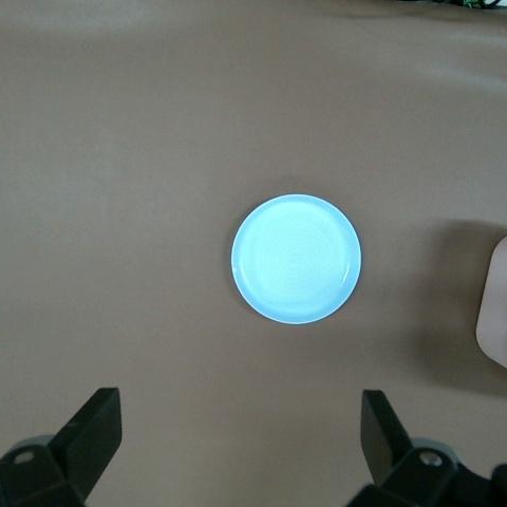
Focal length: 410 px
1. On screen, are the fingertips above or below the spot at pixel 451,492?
Above.
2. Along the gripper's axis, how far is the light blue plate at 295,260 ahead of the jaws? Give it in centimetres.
43.8 centimeters.
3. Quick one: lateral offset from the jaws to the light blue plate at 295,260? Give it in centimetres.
5.1 centimeters to the right.
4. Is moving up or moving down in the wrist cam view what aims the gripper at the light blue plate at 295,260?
Up.
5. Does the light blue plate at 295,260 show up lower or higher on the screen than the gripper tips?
Higher.
